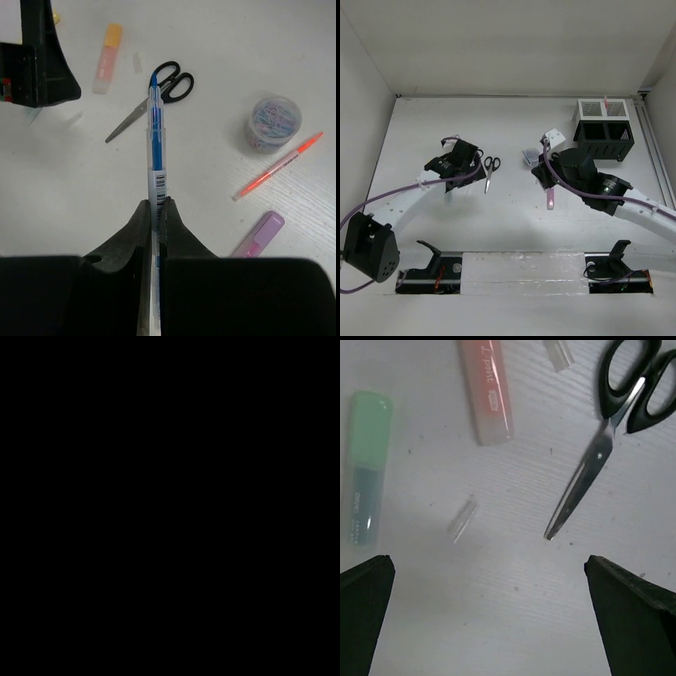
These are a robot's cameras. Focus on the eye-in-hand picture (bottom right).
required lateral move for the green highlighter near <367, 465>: left
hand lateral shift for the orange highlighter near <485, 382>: left by 0.004 meters
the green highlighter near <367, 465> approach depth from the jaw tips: 0.077 meters
